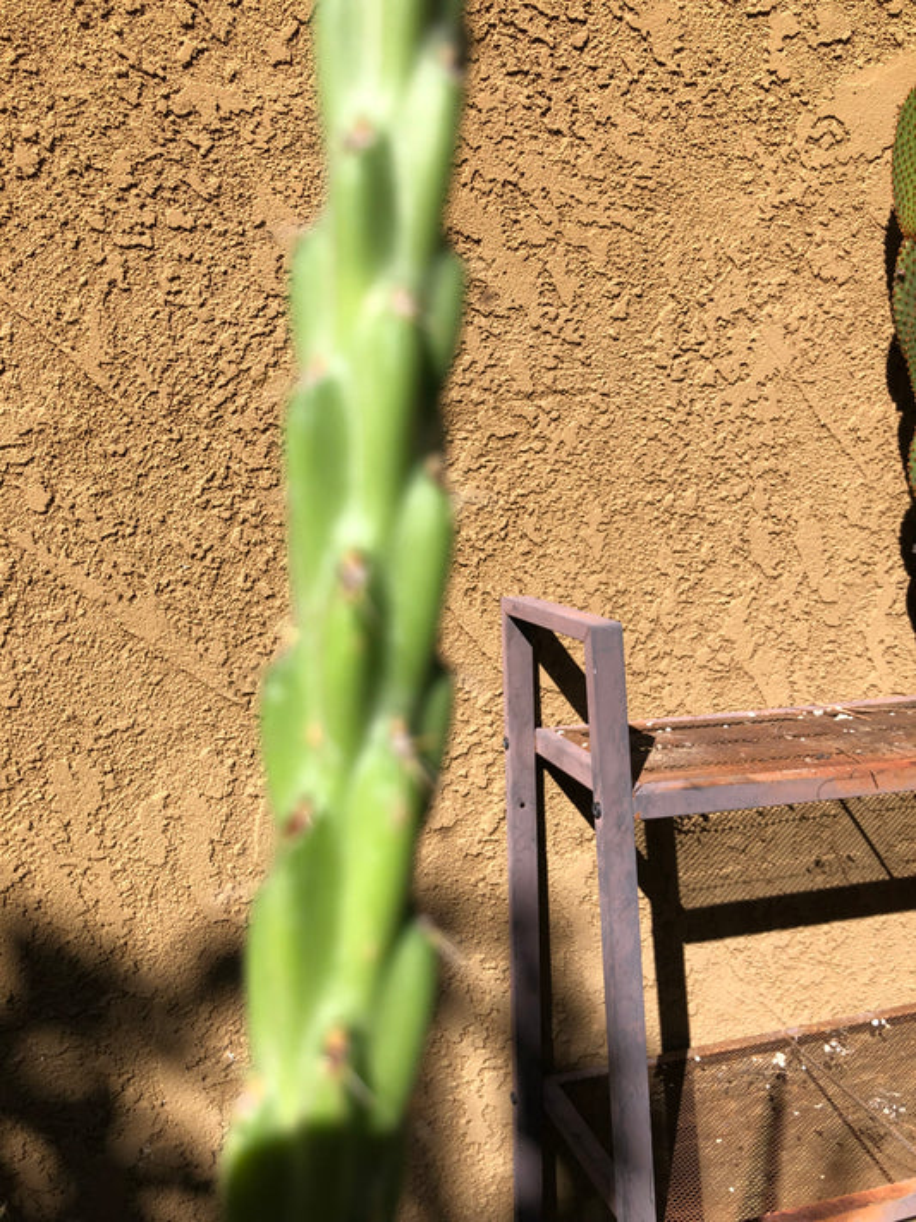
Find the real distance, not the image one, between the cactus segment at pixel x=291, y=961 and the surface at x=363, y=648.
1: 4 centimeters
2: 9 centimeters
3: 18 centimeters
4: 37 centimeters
1

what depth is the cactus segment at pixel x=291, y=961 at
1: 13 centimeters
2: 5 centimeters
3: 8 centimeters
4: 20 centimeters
4

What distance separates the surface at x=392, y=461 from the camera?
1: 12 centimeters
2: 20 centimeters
2

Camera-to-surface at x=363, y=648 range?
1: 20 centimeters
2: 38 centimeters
1

